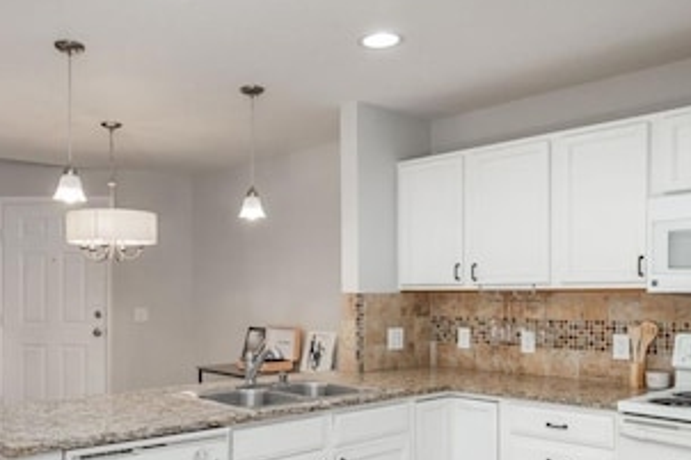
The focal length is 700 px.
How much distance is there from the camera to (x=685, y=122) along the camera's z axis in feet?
10.3

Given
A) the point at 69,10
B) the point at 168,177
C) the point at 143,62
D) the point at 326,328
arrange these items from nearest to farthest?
the point at 69,10 < the point at 143,62 < the point at 326,328 < the point at 168,177

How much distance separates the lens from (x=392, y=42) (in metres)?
3.11

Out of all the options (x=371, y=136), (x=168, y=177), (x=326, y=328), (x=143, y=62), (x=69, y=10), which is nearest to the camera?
(x=69, y=10)

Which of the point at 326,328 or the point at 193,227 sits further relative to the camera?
the point at 193,227

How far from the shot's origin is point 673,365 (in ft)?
10.7

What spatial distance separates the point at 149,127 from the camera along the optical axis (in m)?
4.55

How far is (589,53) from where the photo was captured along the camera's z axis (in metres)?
3.32

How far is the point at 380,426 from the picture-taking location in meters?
3.07

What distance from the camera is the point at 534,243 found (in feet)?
11.7

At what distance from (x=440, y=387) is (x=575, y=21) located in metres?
1.67

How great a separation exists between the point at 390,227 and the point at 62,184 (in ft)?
5.94

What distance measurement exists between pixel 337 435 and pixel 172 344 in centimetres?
366

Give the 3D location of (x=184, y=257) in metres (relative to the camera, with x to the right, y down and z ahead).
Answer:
(-1.48, 0.26, 6.32)

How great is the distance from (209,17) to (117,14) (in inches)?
13.7

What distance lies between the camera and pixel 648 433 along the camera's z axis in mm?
2691

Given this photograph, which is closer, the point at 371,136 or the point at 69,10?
the point at 69,10

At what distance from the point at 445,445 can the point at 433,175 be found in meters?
1.47

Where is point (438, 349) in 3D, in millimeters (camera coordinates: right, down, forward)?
(550, 734, 4254)

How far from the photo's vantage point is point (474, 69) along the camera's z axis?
11.5ft

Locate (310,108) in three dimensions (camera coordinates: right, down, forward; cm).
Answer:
(-22, -68, 413)

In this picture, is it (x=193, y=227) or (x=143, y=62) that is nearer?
(x=143, y=62)

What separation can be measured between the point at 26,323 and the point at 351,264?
3463 millimetres
